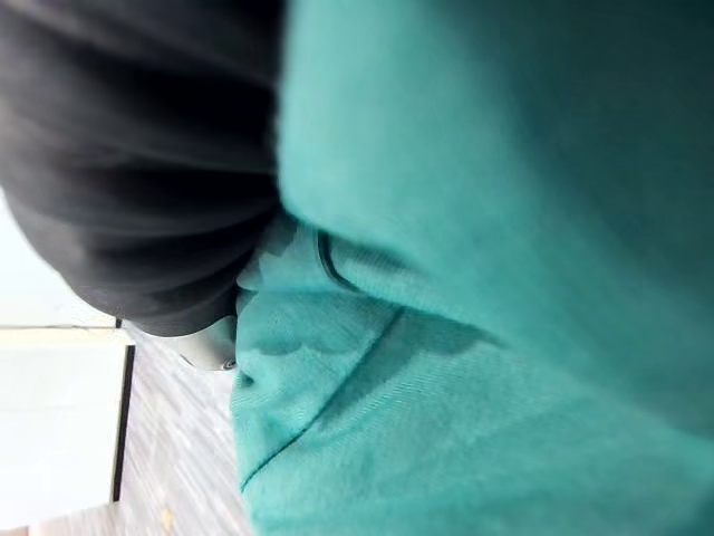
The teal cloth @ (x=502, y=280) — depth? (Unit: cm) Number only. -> 5.3
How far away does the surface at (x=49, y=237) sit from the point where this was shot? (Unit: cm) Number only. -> 7.0
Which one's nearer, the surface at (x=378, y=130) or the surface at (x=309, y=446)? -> surface at (x=378, y=130)
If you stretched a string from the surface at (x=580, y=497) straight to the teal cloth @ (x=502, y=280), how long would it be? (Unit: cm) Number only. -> 4.4
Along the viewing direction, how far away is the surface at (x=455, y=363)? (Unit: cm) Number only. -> 6.4
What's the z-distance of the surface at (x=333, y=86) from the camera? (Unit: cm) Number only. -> 4.6
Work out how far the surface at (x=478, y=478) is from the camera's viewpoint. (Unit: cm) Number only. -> 6.5
